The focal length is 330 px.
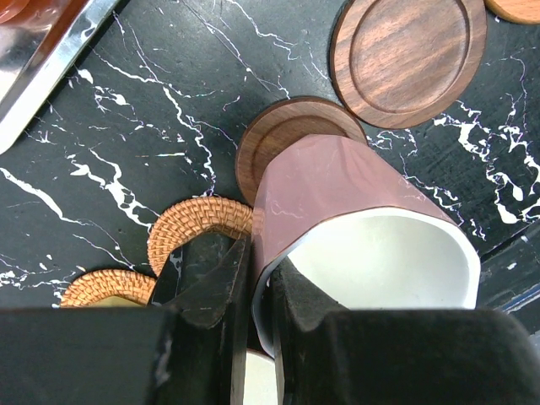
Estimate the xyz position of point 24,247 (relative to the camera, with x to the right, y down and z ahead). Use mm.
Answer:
(-181, 32, 247)

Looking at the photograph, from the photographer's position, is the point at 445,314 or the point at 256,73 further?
the point at 256,73

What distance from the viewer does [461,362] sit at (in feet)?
0.099

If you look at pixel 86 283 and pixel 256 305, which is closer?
pixel 256 305

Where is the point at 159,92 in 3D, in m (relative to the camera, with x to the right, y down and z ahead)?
(-0.063, -0.068, 0.199)

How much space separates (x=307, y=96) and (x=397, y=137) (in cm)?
6.8

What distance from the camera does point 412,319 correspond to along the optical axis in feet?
0.107

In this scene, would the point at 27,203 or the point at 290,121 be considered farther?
the point at 27,203

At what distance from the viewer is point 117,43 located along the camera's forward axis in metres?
0.185

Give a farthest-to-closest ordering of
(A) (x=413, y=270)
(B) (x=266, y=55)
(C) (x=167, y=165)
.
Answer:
(C) (x=167, y=165), (B) (x=266, y=55), (A) (x=413, y=270)

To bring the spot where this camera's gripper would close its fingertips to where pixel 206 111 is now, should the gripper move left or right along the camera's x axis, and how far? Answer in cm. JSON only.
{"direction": "left", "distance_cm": 3.4}

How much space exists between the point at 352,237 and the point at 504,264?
20.5 cm

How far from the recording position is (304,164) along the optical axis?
0.138 meters

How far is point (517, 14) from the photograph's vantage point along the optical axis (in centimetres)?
18.3

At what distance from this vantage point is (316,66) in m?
0.197

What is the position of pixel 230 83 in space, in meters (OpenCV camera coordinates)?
(-0.020, -0.073, 0.199)

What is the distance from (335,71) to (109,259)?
0.211 m

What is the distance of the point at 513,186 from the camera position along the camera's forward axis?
0.797 feet

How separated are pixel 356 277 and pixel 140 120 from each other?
0.517ft

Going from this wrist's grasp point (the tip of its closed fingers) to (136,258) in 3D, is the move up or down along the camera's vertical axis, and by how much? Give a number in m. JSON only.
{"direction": "down", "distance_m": 0.023}

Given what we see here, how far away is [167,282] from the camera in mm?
191

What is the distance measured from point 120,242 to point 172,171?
0.073 m

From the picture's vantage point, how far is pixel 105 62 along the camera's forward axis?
0.622 feet

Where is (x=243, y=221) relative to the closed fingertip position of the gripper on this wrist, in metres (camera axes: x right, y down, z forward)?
(-0.013, -0.007, 0.088)

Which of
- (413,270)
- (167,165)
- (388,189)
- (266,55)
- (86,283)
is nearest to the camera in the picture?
(388,189)

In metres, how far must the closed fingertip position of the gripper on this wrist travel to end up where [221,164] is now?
0.091

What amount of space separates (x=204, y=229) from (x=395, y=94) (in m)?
0.155
